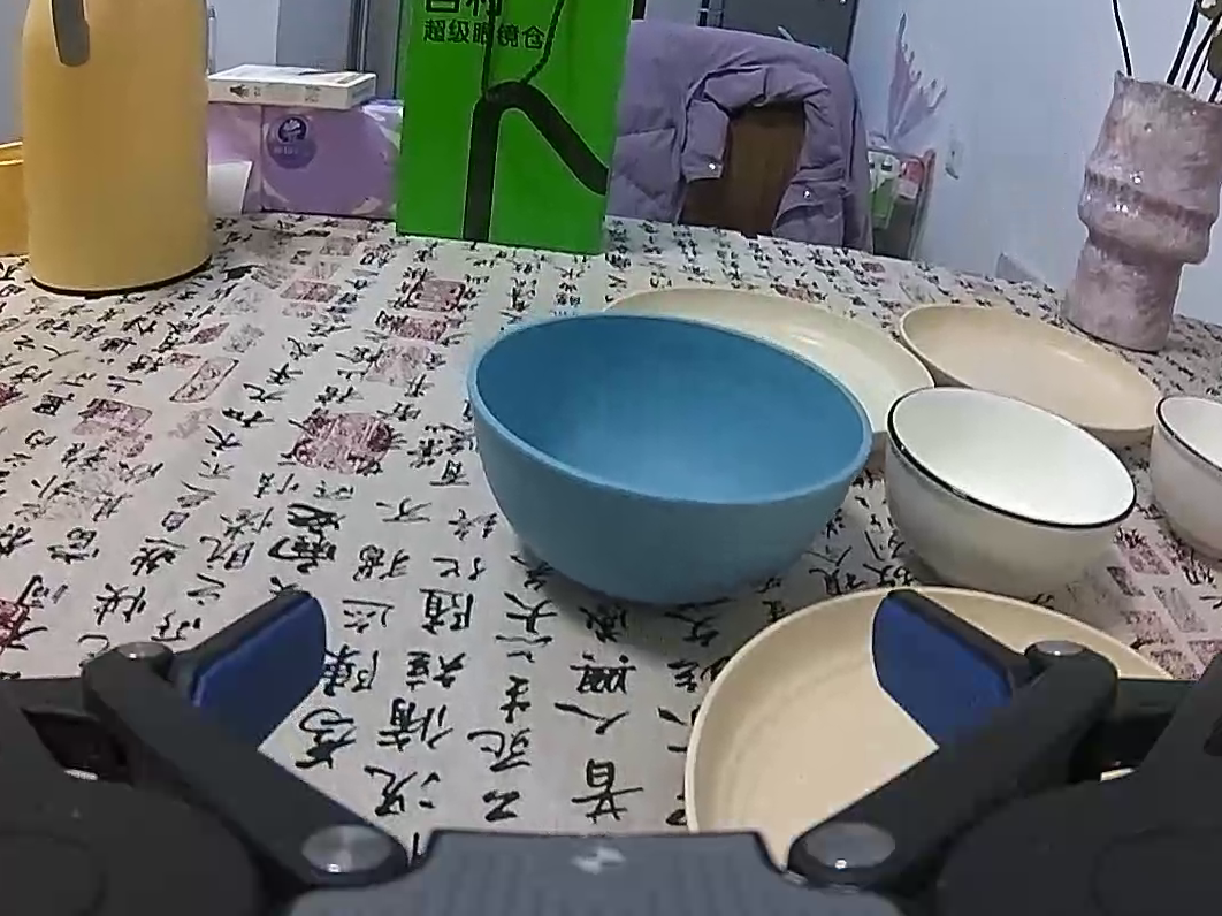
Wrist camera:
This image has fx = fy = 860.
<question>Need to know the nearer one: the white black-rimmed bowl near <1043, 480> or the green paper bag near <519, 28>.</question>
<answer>the white black-rimmed bowl</answer>
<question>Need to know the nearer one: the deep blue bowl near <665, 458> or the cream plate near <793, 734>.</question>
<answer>the cream plate</answer>
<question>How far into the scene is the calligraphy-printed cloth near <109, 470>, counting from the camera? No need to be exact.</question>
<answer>around 35 cm</answer>
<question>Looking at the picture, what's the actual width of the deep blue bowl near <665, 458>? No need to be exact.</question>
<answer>around 12 cm</answer>
